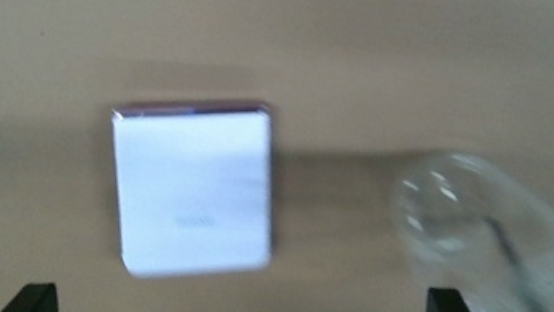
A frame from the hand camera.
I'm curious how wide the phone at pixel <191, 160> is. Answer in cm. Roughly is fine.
Roughly 8 centimeters
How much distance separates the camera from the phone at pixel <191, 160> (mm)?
Roughly 315 millimeters
